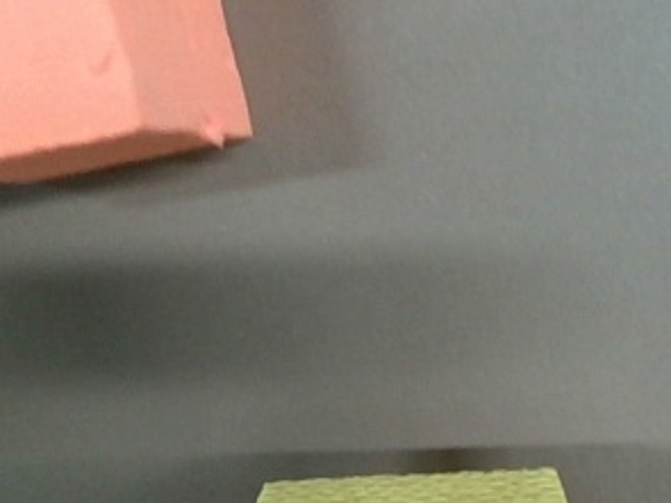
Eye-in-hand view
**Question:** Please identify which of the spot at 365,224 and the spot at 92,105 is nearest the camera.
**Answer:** The nearer one is the spot at 92,105.

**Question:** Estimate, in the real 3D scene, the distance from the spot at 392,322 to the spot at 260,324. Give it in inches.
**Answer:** About 1.3 inches apart.

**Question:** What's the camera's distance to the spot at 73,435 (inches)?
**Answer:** Maybe 9.3 inches.

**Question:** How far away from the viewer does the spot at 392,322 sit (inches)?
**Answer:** The spot at 392,322 sits about 8.4 inches away.

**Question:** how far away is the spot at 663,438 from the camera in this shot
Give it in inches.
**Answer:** Somewhere near 7.8 inches.

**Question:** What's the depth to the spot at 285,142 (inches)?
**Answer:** That's 8.5 inches.

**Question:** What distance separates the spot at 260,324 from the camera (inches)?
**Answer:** 8.7 inches or so.

